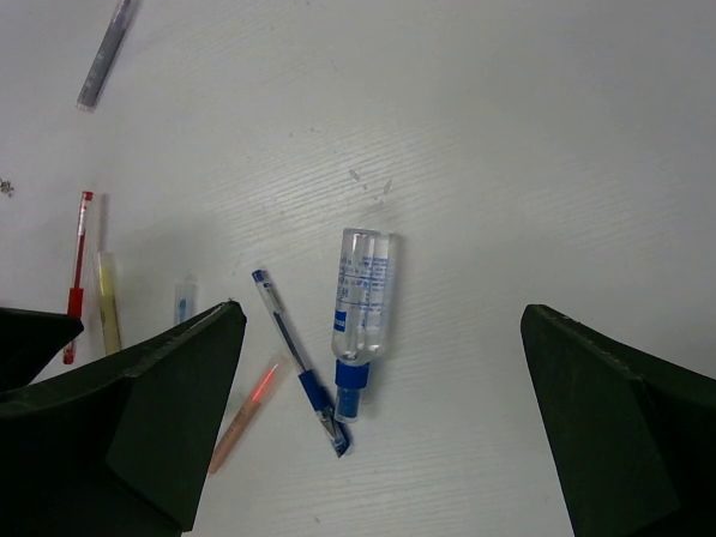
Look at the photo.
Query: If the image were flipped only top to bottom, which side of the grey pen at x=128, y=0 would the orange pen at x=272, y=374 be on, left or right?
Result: Right
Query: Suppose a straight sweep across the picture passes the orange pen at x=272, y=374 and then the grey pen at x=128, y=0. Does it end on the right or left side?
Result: Left
